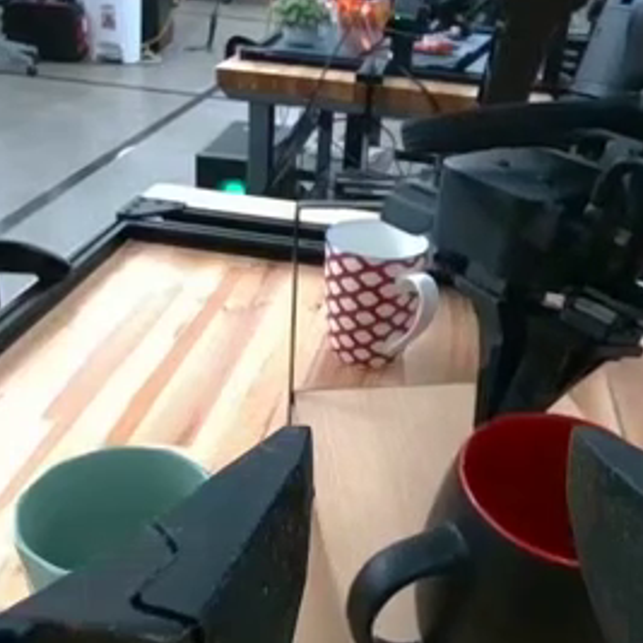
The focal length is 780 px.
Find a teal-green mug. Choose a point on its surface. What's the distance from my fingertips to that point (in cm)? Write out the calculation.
Where the fingertips would meet: pixel (453, 463), depth: about 11.0 cm
Teal-green mug: pixel (99, 518), depth: about 38.6 cm
Forward = object depth - fingertip depth = 38.6 - 11.0 = 27.6 cm
Right of the fingertips: about -14.9 cm
Down from the fingertips: about 7.6 cm
Straight-line distance = sqrt(forward^2 + right^2 + down^2) = sqrt(27.6^2 + (-14.9)^2 + 7.6^2) = 32.3 cm
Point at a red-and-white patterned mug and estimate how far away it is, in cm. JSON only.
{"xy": [376, 287], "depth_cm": 61.9}
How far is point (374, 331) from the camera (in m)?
0.639
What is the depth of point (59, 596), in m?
0.060
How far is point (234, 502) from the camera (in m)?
0.079
